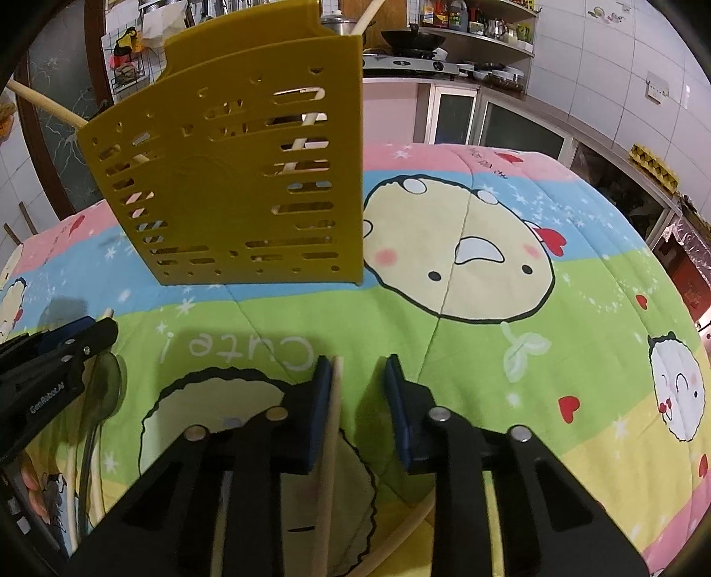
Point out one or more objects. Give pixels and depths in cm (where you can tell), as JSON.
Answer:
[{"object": "pale chopstick", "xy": [331, 435], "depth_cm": 10.5}, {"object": "green translucent utensil", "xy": [106, 386]}, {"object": "yellow slotted utensil holder", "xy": [240, 177], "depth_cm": 10.7}, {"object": "quilted cartoon cloth", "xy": [489, 337], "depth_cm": 13.0}]

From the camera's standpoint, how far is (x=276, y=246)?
0.141m

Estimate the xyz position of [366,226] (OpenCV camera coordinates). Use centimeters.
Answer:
(0.7, -4.6, 18.9)

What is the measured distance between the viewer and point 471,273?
15.6cm

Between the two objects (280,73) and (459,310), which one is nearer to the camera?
(280,73)

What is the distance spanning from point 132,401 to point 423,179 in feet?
0.876

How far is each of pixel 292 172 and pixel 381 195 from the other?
11.1cm

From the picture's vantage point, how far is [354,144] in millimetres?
99

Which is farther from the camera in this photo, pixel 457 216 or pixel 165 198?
pixel 457 216

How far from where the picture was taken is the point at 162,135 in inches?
3.30

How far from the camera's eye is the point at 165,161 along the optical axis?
9.5 cm

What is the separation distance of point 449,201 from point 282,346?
0.162 metres

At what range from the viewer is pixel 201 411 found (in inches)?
4.22

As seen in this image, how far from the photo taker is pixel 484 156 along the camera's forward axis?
0.261 m

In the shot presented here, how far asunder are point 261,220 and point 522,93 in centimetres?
188.8

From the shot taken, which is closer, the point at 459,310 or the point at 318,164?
the point at 318,164

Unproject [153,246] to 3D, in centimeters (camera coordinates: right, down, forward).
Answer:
(-12.8, -2.9, 13.7)

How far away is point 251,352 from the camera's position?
13.1cm
